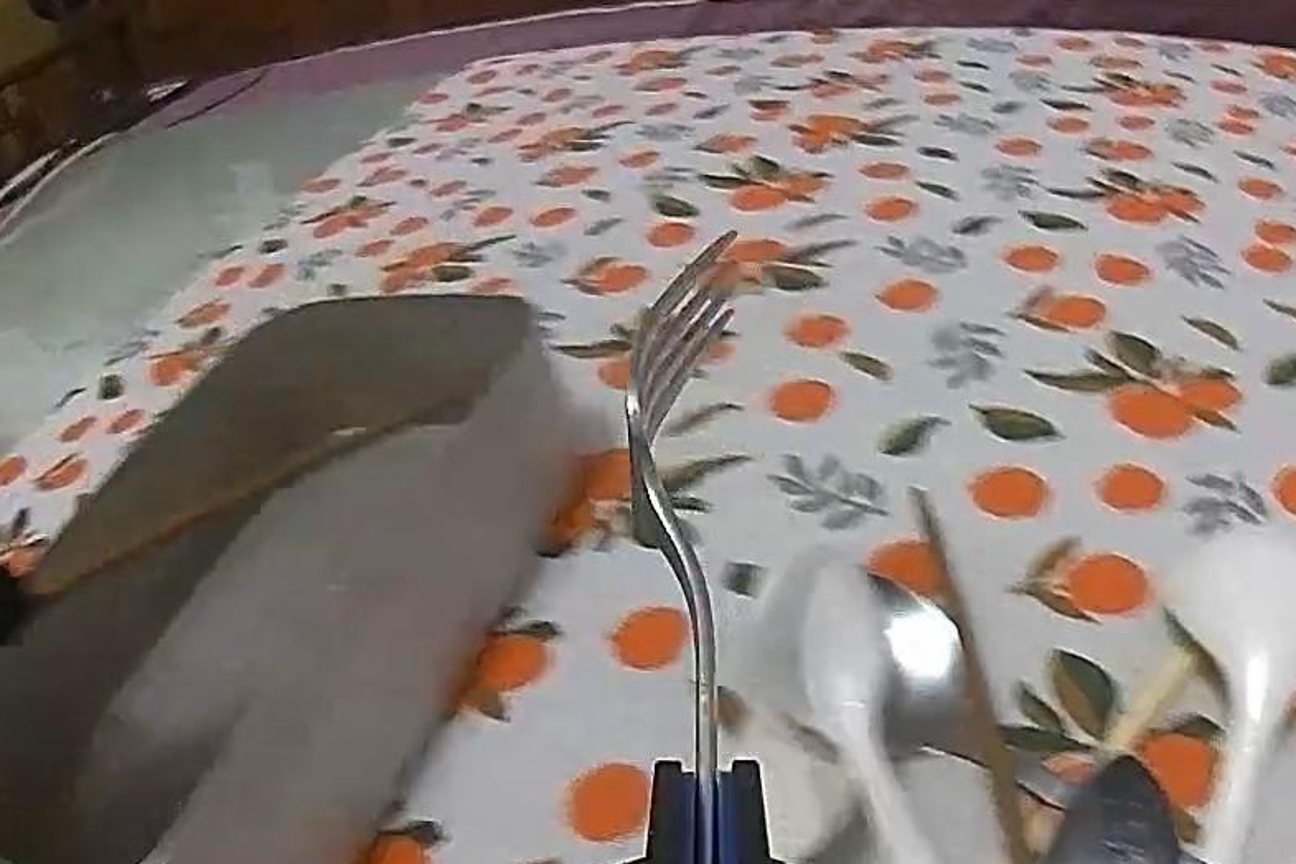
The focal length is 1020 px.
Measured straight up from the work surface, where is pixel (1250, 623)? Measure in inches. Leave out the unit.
0.6
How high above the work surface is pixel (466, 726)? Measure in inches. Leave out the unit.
0.0
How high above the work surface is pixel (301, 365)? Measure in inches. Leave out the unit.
1.4
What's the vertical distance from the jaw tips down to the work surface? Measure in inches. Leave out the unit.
3.0
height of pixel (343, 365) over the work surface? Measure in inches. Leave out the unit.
1.2
